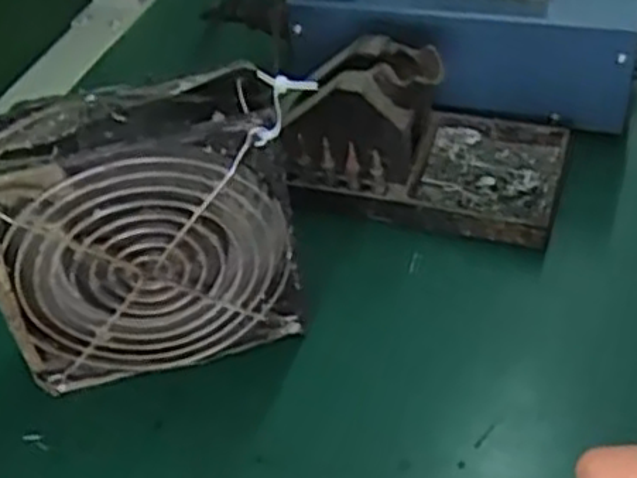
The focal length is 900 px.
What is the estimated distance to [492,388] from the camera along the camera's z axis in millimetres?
381

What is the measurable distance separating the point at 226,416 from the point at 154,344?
4.3 cm

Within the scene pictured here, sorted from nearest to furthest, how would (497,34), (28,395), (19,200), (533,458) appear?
(19,200) → (533,458) → (28,395) → (497,34)

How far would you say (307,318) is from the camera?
1.323 feet

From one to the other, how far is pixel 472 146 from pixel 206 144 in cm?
19.3

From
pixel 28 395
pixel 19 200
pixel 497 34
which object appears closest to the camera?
pixel 19 200

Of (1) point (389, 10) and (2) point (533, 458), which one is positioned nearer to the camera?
(2) point (533, 458)

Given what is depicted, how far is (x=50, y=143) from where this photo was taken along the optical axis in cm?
32.9

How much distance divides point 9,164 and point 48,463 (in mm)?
129

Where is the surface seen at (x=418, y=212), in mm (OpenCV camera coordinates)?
(49, -13, 440)

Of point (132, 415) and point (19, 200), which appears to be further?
point (132, 415)

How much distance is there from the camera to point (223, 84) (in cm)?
34.7

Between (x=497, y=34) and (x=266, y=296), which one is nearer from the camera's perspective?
(x=266, y=296)

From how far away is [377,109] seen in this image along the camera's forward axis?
0.42 m

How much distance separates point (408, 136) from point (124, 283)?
0.15m

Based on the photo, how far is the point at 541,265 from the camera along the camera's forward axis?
431mm

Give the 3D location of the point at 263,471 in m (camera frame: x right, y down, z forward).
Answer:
(-0.022, 0.092, 0.359)

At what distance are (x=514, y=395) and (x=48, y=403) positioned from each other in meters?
0.20

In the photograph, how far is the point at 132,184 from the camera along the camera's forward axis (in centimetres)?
32.5

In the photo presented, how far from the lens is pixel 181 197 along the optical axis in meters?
0.34

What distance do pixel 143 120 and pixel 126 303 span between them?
7.9 centimetres

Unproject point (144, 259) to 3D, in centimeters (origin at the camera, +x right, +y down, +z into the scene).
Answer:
(-6.8, 0.8, 35.1)

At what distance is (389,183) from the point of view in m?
0.45
